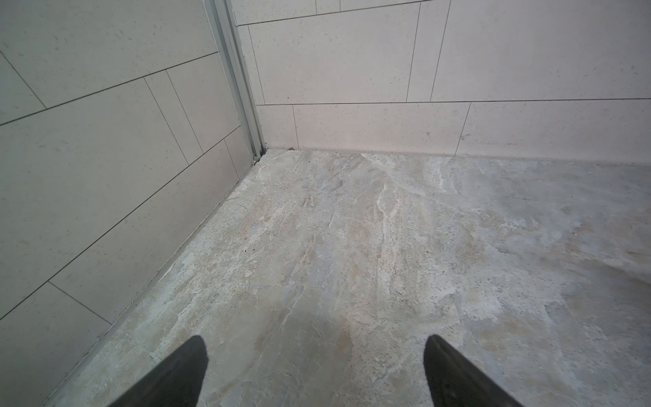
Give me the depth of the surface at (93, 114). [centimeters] 25.4 centimeters.
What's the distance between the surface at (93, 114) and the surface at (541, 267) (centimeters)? About 50.1 centimeters apart.
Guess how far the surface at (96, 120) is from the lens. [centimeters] Estimated at 25.7 centimeters.
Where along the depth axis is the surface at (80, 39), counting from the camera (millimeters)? It's roughly 238 millimeters from the lens.
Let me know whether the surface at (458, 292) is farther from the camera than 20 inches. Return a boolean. False
